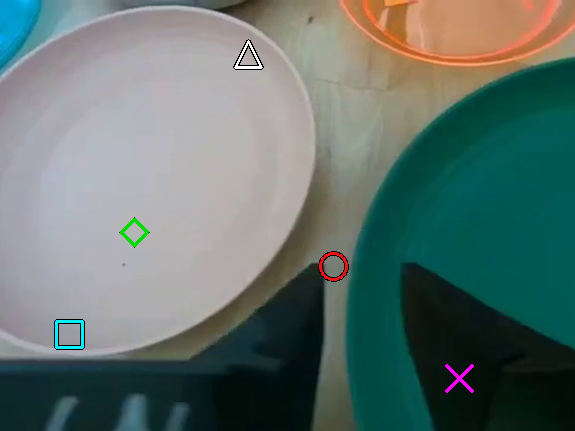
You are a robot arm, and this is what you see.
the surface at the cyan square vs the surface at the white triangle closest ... The surface at the cyan square.
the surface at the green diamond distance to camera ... 22.6 centimetres.
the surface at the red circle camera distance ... 19.8 centimetres.
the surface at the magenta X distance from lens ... 6.8 centimetres.
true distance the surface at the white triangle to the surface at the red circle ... 15.1 centimetres.
